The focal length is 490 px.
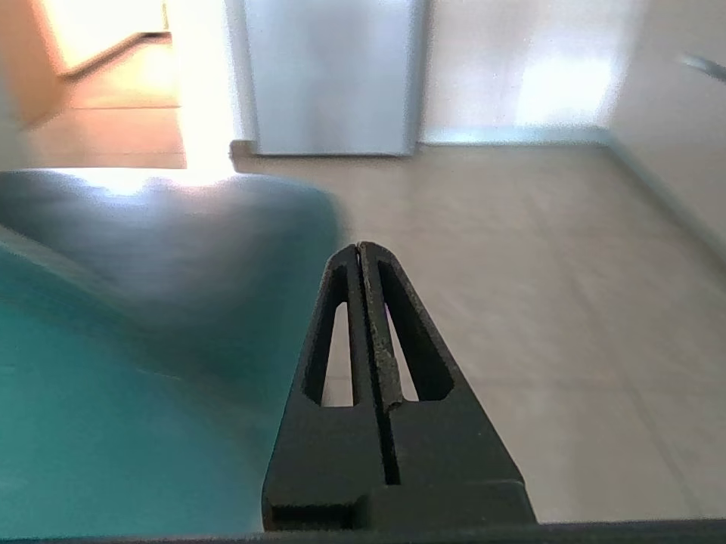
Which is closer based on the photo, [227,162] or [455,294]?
[455,294]

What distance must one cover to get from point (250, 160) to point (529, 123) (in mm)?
1144

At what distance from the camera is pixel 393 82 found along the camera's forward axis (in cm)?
182.8

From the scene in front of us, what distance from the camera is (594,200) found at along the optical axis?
5.605 ft

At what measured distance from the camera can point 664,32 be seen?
61.72 inches

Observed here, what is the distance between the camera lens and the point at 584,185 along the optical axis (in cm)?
179.5

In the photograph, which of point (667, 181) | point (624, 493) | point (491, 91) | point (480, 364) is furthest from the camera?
point (491, 91)

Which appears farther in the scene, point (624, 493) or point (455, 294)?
point (455, 294)

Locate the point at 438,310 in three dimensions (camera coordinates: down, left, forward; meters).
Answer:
(0.097, -0.188, 1.266)

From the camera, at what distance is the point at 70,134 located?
2.224 m

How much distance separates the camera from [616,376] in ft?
3.633

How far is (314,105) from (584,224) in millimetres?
1051

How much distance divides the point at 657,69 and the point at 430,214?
2.727 feet

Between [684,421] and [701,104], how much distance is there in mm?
894

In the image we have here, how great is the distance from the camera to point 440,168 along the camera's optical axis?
1.905 m

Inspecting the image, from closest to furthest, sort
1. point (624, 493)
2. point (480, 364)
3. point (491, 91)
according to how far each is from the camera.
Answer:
point (624, 493) → point (480, 364) → point (491, 91)

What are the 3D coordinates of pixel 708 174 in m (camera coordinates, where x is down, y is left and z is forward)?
(-0.262, -0.915, 1.373)

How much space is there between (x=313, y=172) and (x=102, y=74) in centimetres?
196.4

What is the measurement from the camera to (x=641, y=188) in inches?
69.48

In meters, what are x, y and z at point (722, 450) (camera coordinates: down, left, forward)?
(0.335, -0.670, 0.964)

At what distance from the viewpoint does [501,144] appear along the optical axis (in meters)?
2.074

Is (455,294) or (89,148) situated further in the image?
(89,148)

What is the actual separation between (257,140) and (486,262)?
1.080 metres
